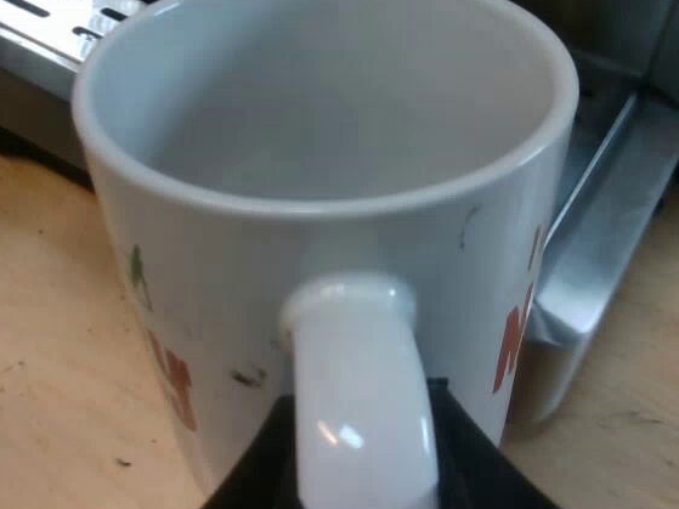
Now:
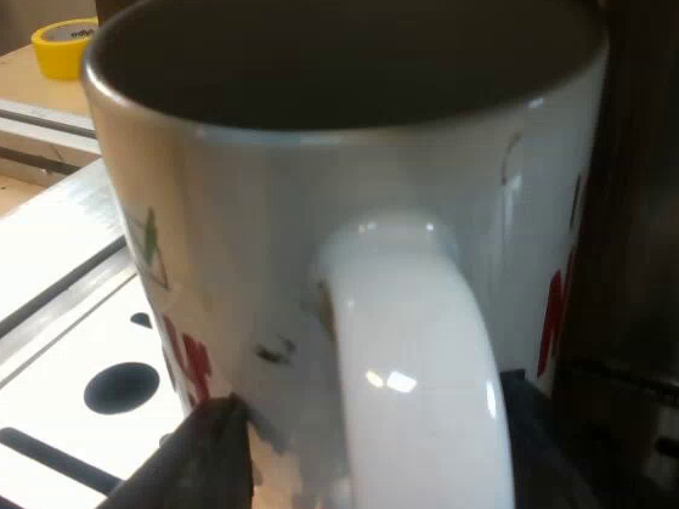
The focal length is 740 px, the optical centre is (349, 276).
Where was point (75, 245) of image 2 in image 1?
out of view
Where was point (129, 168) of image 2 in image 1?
moved
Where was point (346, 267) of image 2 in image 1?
moved
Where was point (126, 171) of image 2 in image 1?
moved
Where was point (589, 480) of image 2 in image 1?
on the gripper
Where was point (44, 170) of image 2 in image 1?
out of view
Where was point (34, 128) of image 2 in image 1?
out of view
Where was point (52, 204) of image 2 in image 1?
out of view
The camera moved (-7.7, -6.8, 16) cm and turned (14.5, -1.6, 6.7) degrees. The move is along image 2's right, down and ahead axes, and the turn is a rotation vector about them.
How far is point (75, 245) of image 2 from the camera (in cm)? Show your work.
In image 1: out of view, so can't triangulate
Depth by eye ≈ 25.4 cm
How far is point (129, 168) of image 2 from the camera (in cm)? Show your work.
In image 1: it moved, so can't triangulate
Depth by eye ≈ 11.3 cm
